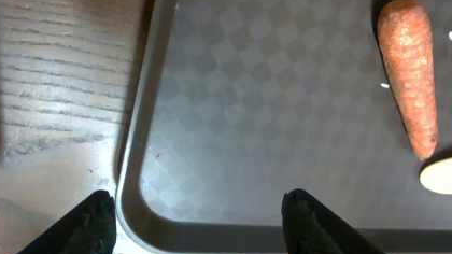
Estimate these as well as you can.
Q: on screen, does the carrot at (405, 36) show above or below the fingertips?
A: above
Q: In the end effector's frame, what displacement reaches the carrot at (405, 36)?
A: 11.5 cm to the right, 1.2 cm up, 11.2 cm forward
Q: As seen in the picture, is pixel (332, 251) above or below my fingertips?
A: below
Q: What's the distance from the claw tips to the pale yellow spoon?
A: approximately 26.2 cm
